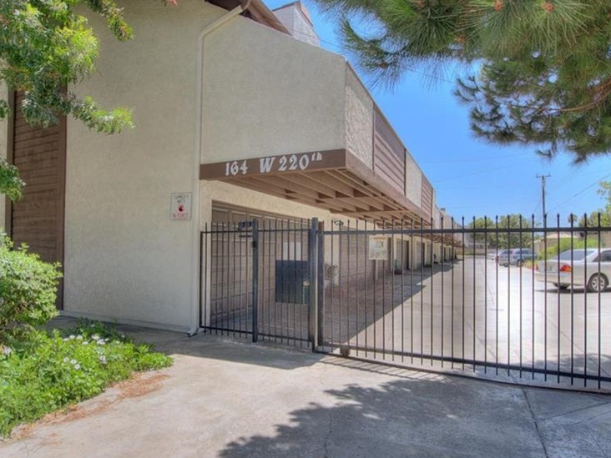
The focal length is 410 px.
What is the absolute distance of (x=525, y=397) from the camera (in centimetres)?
456

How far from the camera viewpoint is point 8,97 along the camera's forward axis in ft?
34.5

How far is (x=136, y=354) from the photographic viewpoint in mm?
5632

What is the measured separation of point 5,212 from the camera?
10.3m

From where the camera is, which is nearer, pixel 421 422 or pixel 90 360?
pixel 421 422

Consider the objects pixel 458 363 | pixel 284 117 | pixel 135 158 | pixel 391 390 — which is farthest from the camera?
pixel 135 158

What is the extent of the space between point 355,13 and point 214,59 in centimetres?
435

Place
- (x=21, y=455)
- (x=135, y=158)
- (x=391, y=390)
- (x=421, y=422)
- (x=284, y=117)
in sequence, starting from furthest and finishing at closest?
1. (x=135, y=158)
2. (x=284, y=117)
3. (x=391, y=390)
4. (x=421, y=422)
5. (x=21, y=455)

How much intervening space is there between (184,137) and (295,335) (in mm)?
4191

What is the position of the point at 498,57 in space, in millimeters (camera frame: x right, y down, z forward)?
(2179, -1919, 4771)

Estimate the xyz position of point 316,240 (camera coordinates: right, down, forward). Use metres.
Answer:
(0.18, 0.19, 6.48)

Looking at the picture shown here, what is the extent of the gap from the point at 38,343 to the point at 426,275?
24.2 m

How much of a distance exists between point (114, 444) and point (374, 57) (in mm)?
4392

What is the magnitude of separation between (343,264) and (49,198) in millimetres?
9834

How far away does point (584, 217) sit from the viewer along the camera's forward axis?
4389 mm

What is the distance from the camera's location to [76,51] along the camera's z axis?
6.06m

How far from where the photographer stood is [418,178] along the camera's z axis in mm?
17255

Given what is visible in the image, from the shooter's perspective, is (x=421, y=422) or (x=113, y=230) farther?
(x=113, y=230)

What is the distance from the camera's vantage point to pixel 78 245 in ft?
29.3

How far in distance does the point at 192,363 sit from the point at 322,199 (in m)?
6.79

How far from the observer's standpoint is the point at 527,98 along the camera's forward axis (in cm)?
630

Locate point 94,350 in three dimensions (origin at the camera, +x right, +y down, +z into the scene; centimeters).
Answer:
(-266, 155, 518)

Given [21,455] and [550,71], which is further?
[550,71]
